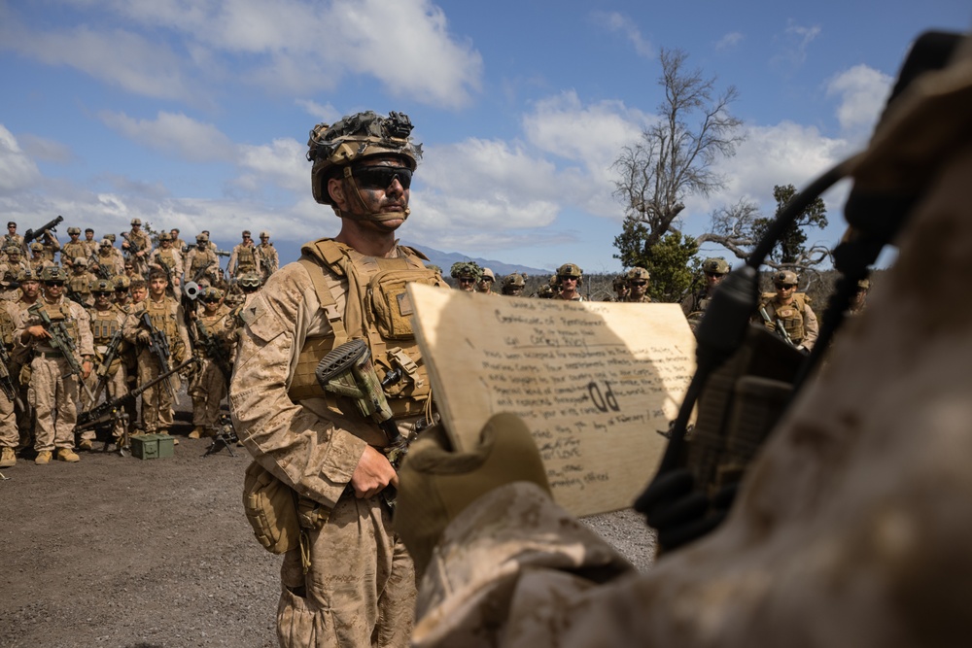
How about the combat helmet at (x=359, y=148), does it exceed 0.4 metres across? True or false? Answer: False
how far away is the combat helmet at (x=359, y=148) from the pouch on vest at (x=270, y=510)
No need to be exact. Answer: approx 0.8 metres
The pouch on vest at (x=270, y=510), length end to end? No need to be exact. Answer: 0.2 metres or so.
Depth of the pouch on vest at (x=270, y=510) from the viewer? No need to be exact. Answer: Maybe 1.5 metres.
